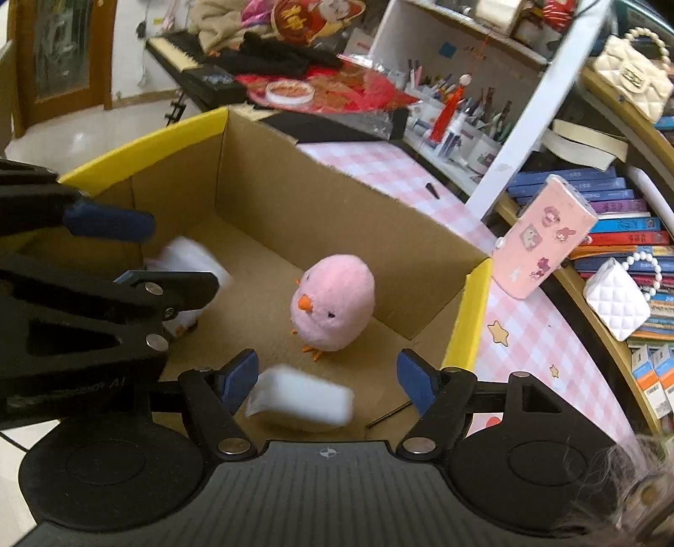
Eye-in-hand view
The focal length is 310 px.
camera proximity the point at x=423, y=177 vs the point at x=552, y=407 ... point at x=552, y=407
the point at x=203, y=176 camera range (centimeters) ... 25.1
the point at x=423, y=177 → the point at x=424, y=153 length (centimeters) ... 11.2
3D distance between the point at x=399, y=15 and the point at x=121, y=178 (centimeters) ... 70.5
the point at x=244, y=23 depth (centimeters) ... 67.9
